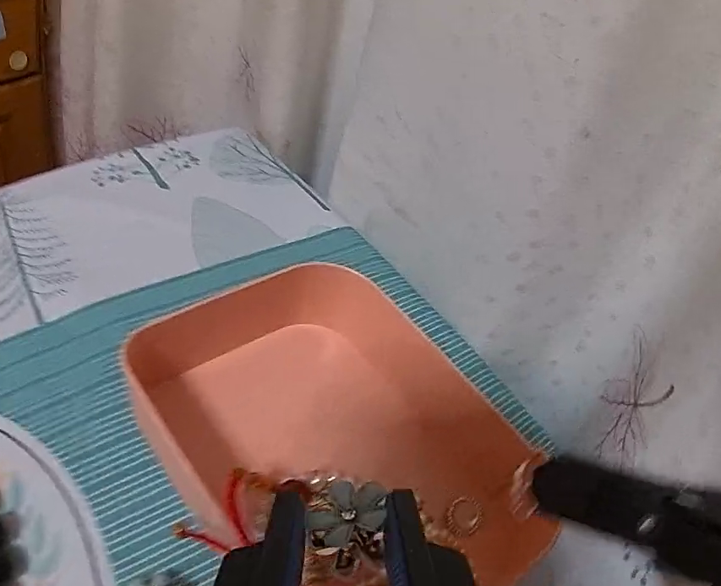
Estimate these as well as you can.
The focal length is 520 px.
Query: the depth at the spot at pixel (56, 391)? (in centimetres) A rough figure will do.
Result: 22 centimeters.
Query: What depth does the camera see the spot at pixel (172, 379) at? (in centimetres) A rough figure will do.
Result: 24 centimeters.
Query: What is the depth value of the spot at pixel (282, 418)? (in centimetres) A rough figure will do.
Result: 24 centimeters.
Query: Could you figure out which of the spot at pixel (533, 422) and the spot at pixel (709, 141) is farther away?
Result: The spot at pixel (533, 422).
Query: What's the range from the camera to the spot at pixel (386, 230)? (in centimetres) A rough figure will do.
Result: 34 centimeters.
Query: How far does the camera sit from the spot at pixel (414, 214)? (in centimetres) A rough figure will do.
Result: 32 centimeters.
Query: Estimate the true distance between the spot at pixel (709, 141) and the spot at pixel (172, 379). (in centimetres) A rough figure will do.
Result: 29 centimeters.
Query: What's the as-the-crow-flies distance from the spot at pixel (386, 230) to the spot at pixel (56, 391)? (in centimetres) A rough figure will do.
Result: 22 centimeters.
